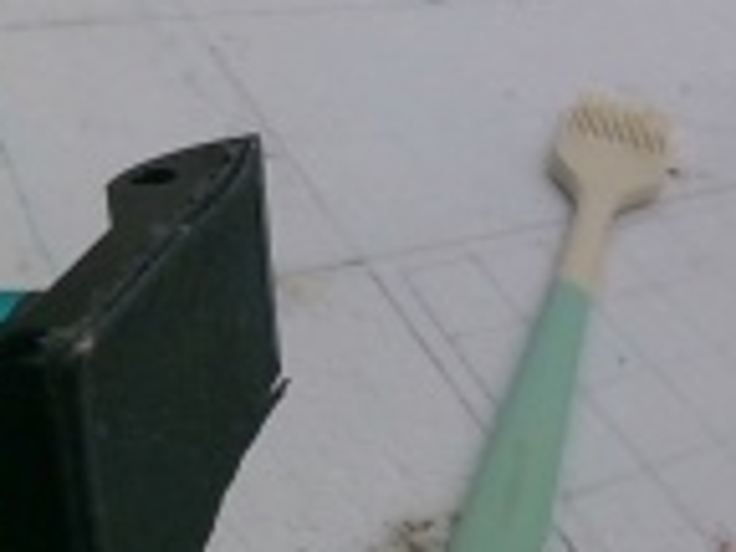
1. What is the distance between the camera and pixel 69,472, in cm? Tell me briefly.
About 7.1cm.
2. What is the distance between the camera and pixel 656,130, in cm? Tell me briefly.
About 32.1cm.
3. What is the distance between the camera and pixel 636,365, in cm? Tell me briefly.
About 24.0cm.
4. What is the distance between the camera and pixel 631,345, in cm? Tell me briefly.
About 24.5cm.
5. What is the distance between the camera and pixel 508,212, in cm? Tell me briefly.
About 28.1cm.
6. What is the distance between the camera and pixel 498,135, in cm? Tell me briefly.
About 31.3cm.
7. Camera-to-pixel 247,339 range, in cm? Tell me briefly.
Pixel 247,339 sits about 9.6cm away.
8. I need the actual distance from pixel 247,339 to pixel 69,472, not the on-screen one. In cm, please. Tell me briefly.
My estimate is 2.8cm.
